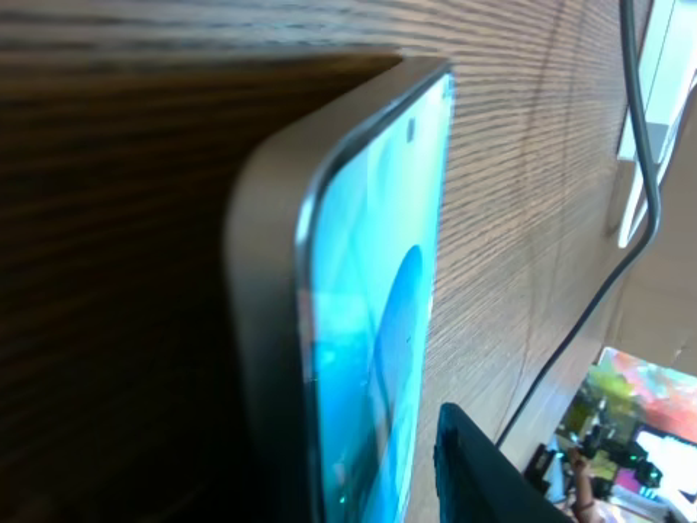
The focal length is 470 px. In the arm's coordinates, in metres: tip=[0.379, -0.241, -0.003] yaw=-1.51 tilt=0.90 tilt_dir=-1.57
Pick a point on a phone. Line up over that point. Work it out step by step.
Phone: at (336, 198)
Going straight down, the gripper lands at: (317, 400)
Gap right in the image: about -0.015 m (measured in the arm's xy plane; from this camera angle, the point appears right of the landing spot)
Gap up in the image: about 0.056 m
Image right, in the arm's axes = (cos(yaw), sin(yaw)) = (cos(-1.51), sin(-1.51)) = (0.061, -0.998)
Image up, in the arm's axes = (-sin(yaw), cos(yaw)) = (0.998, 0.061)
Move = gap right * image right + gap up * image up = -0.015 * (0.061, -0.998) + 0.056 * (0.998, 0.061) = (0.055, 0.018) m
Target = tip + move = (0.379, -0.241) + (0.055, 0.018) = (0.434, -0.223) m
Distance to move = sqrt(0.055^2 + 0.018^2) = 0.058 m
Lined up before the move (within 0.02 m)? 0.058 >= 0.02, so no
